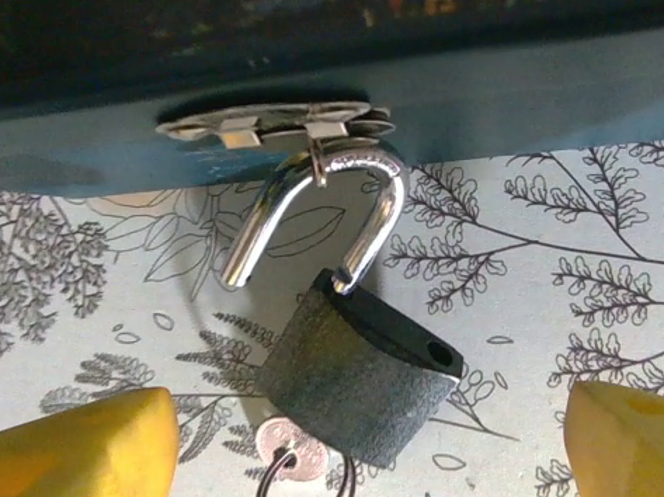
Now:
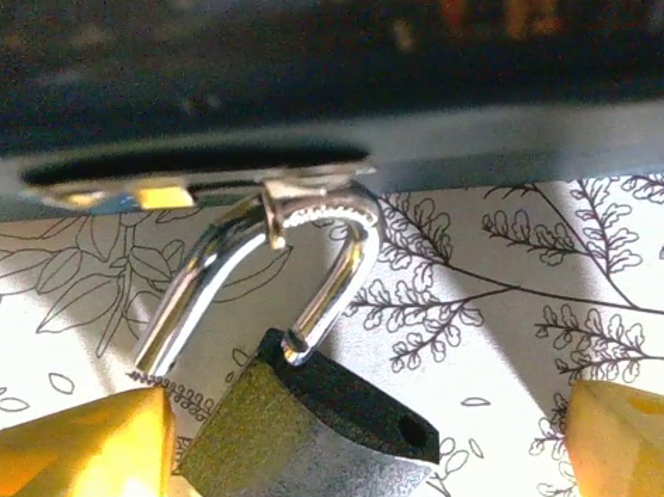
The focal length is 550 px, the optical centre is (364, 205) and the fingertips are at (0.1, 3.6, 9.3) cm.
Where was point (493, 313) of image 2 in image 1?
[515, 264]
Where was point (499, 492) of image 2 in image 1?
[521, 418]
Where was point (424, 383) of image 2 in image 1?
[455, 322]
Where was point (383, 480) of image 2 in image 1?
[415, 391]
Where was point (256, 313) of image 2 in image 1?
[315, 265]
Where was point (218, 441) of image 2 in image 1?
[284, 358]
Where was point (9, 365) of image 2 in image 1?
[124, 307]
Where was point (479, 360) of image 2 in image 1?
[503, 304]
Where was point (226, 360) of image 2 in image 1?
[291, 303]
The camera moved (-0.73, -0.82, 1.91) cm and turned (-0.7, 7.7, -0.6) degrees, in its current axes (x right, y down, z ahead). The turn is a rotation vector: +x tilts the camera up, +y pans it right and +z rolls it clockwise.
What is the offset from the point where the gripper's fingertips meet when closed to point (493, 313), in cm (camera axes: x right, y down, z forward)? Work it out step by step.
Match in image 1: (515, 264)
Lens distortion: small
Corrected for the turn = (515, 264) rotated by (0.7, -7.7, 0.6) degrees = (437, 257)
Parallax in x = 437 - 493 = -56 px
Pixels from centre = 437 - 364 = 73 px
Depth = (focal length * move right - pixels from centre * move ahead) / parallax = (550 * (-0.73) - 73 * 1.91) / (-56) = (-401.5 - 139.43) / (-56) = -540.93 / (-56) = 9.7 cm
Right of the camera = (x - centre x) * depth / focal length = (493 - 364) * 9.7 / 550 = 2.3 cm
Down from the camera = (y - centre y) * depth / focal length = (313 - 205) * 9.7 / 550 = 1.9 cm
From the fingertips = (right, down, depth) - fingertips = (2.3, 1.9, 9.7) - (0.1, 3.6, 9.3) = (2.2, -1.7, 0.4) cm
Between the fingers? maybe
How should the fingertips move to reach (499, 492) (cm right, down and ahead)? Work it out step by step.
Match in image 1: (521, 418)
Lens distortion: small
Corrected for the turn = (521, 418) rotated by (0.7, -7.7, 0.6) degrees = (441, 406)
Parallax in y = 406 - 492 = -86 px
Pixels from centre = 406 - 205 = 201 px
Depth = (focal length * move down - pixels from centre * move ahead) / parallax = (550 * (-0.82) - 201 * 1.91) / (-86) = (-451 - 383.91) / (-86) = -834.91 / (-86) = 9.7 cm
Right of the camera = (x - centre x) * depth / focal length = (499 - 364) * 9.7 / 550 = 2.4 cm
Down from the camera = (y - centre y) * depth / focal length = (492 - 205) * 9.7 / 550 = 5.1 cm
From the fingertips = (right, down, depth) - fingertips = (2.4, 5.1, 9.7) - (0.1, 3.6, 9.3) = (2.3, 1.5, 0.4) cm
Between the fingers? maybe
